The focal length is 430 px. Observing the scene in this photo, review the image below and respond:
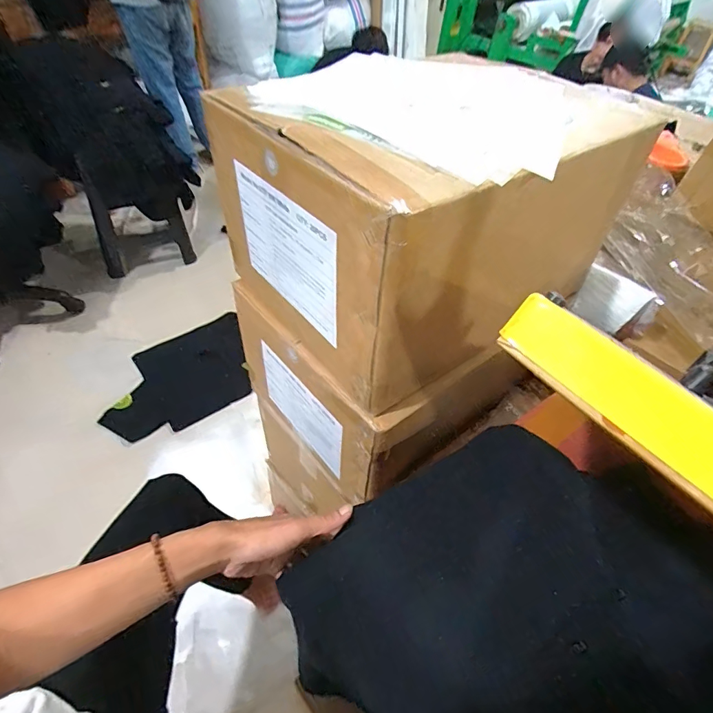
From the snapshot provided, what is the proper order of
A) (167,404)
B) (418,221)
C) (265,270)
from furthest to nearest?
1. (167,404)
2. (265,270)
3. (418,221)

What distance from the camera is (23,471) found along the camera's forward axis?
1440 mm

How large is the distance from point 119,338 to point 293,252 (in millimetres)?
1382

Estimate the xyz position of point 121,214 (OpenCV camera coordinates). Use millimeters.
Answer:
(-1085, -656, 1996)

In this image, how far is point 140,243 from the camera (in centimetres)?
177.6

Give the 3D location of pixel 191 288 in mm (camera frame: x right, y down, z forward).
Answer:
(-648, -269, 1701)

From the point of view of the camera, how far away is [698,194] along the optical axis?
64.0 cm

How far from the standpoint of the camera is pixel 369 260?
36.8 cm

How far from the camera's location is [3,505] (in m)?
1.39

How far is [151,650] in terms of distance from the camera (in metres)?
0.59

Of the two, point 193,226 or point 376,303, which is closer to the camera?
point 376,303

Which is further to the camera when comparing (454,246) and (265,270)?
(265,270)

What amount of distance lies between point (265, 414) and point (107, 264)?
1.30 m

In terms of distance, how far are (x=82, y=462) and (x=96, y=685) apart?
3.674ft

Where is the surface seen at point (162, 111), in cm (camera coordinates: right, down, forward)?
(-74.5, -94.0, 166.2)

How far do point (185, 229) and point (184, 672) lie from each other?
5.100 feet

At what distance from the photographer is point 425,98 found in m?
0.61

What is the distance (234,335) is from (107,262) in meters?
0.73

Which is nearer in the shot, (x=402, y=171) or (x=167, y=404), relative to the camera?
(x=402, y=171)

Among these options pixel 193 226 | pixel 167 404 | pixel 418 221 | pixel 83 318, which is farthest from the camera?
pixel 193 226

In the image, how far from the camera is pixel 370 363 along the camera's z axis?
1.504ft

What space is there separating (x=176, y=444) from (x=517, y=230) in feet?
4.13

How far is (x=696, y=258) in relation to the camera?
0.63 metres
